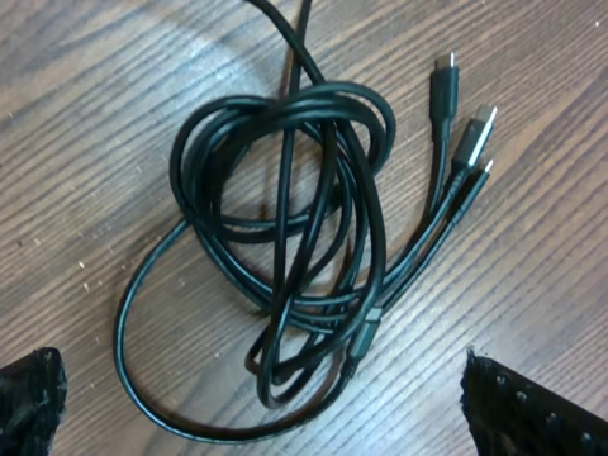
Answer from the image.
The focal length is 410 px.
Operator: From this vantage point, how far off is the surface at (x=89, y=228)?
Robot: Looks like 18.8 centimetres.
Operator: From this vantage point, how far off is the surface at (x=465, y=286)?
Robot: Looks like 23.0 centimetres.
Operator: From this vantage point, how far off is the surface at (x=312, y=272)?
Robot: Looks like 20.7 centimetres.
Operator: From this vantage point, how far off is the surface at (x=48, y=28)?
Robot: Looks like 17.4 centimetres.
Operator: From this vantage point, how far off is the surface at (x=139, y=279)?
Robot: Looks like 18.9 centimetres.
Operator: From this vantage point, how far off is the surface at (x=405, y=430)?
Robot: Looks like 23.6 centimetres.
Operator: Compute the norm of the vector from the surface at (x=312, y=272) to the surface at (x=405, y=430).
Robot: About 11.0 centimetres, straight-line.
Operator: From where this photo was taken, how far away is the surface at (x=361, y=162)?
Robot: I'd say 14.3 centimetres.
